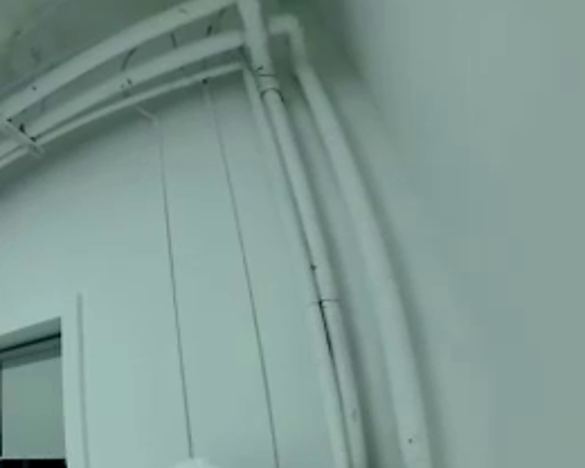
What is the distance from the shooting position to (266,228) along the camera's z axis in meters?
1.328

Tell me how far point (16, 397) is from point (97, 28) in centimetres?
226.6

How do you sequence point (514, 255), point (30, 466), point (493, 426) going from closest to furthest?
1. point (514, 255)
2. point (493, 426)
3. point (30, 466)

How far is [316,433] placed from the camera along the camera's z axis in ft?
3.183

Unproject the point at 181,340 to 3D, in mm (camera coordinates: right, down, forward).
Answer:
(-402, 383, 1153)

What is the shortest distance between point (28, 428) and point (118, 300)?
89.8 centimetres

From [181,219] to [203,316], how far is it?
0.445m

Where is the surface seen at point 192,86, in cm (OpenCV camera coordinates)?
(-49.2, -80.4, 178.3)

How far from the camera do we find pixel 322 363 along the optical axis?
0.996 metres

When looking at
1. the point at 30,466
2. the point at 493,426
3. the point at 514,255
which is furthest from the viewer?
the point at 30,466

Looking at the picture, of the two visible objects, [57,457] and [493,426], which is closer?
[493,426]

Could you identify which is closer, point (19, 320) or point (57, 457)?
point (57, 457)

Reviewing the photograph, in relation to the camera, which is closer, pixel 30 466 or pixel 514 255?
pixel 514 255

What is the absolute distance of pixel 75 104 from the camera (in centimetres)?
150.4

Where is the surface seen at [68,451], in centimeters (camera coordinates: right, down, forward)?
(-85.3, 81.8, 93.8)

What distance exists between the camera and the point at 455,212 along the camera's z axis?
3.780ft

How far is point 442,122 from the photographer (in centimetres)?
105.5

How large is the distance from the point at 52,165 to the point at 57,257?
66.2cm

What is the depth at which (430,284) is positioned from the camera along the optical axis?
3.849 feet

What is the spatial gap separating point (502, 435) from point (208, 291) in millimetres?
1111

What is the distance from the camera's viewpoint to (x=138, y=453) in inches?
37.77

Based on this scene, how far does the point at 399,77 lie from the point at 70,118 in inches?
60.30

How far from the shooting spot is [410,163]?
135.4 cm
